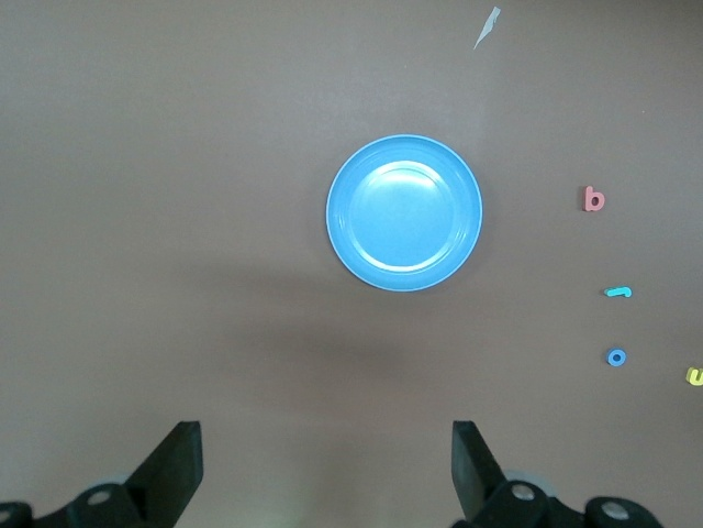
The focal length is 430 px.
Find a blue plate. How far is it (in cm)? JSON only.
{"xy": [403, 200], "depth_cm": 55.3}
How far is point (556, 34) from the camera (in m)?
0.524
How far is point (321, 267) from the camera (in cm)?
57.1
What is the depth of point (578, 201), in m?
0.561
